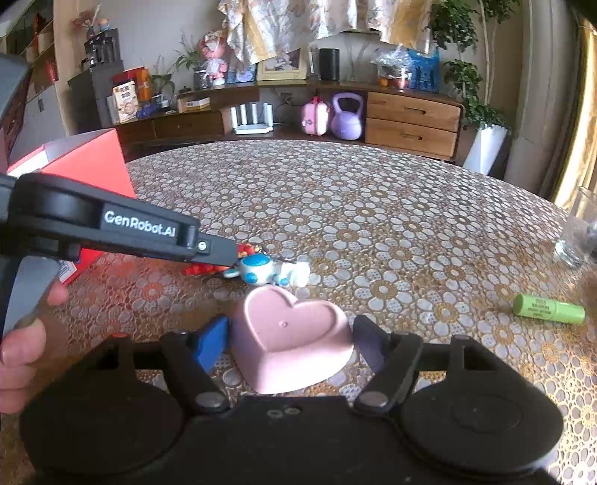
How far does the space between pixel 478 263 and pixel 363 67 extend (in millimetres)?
1695

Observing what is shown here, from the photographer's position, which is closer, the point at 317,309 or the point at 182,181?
the point at 317,309

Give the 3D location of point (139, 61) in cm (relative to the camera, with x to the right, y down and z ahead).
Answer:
(-129.9, -163.0, 165.3)

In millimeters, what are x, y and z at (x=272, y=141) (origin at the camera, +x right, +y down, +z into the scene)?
(-35, -196, 454)

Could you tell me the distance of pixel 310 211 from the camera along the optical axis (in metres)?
0.274

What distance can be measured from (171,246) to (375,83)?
173.1cm

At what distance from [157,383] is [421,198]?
30.4 centimetres

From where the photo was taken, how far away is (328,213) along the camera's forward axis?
0.884 ft

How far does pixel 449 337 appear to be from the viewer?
0.511 feet

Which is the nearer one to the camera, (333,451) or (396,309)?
(333,451)

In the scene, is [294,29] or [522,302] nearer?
[522,302]

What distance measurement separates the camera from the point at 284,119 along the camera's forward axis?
1740mm

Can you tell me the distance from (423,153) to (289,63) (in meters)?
0.993

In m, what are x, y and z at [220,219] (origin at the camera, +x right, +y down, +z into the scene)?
(-0.073, -0.035, 0.269)

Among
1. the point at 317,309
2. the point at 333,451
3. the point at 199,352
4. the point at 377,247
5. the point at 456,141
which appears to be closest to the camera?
the point at 333,451

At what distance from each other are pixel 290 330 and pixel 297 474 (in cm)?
8.1

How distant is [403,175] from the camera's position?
0.339 metres

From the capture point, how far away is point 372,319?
0.173 meters

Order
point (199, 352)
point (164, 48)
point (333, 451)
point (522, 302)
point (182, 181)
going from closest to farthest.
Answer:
1. point (333, 451)
2. point (199, 352)
3. point (522, 302)
4. point (182, 181)
5. point (164, 48)

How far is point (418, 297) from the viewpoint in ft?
0.604

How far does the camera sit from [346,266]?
21.1 cm

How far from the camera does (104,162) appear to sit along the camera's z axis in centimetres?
21.0

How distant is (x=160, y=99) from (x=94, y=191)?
2.274 metres
